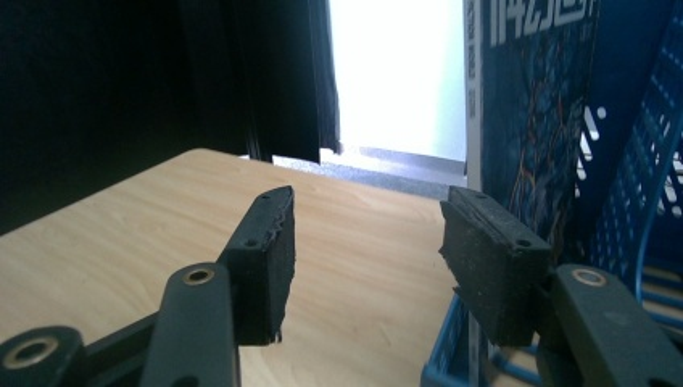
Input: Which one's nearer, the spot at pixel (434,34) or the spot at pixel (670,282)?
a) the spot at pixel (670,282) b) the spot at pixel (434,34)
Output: a) the spot at pixel (670,282)
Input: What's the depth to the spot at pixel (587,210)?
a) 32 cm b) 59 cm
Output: a) 32 cm
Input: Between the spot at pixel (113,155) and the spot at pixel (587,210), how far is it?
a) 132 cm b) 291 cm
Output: a) 132 cm
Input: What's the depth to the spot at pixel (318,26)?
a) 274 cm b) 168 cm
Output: b) 168 cm
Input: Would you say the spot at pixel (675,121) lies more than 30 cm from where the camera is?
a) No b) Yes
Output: a) No
